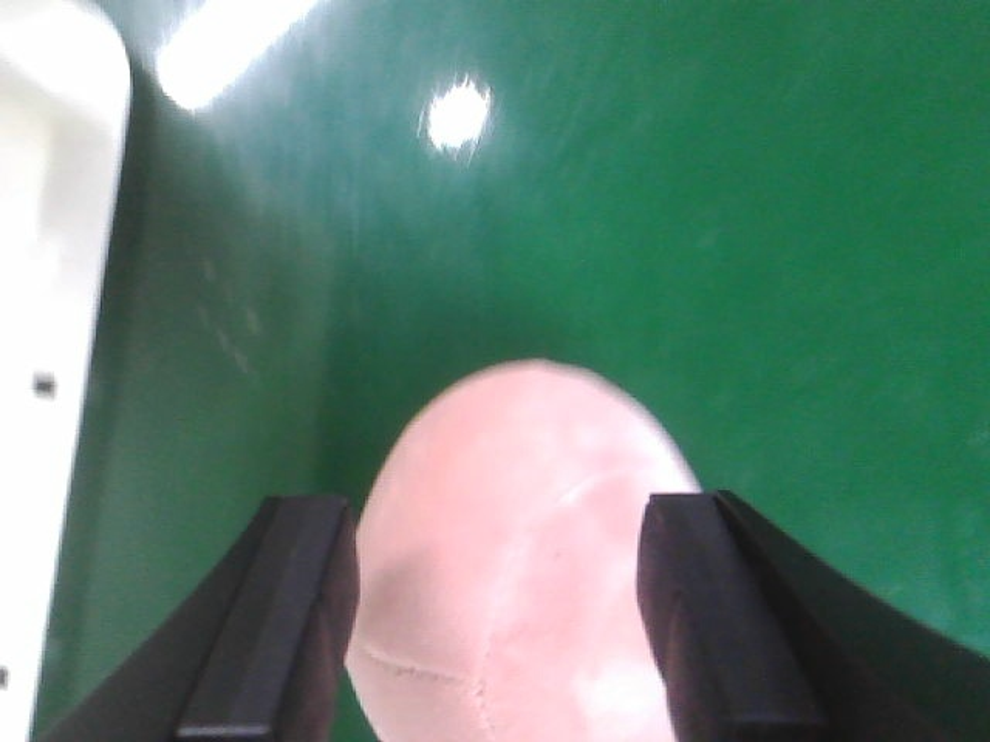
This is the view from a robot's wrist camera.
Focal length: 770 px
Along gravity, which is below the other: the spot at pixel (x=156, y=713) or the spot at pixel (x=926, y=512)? the spot at pixel (x=926, y=512)
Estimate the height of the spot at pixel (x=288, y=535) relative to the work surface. 4.0 inches
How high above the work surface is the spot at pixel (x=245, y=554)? 4.1 inches
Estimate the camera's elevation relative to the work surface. 7.9 inches
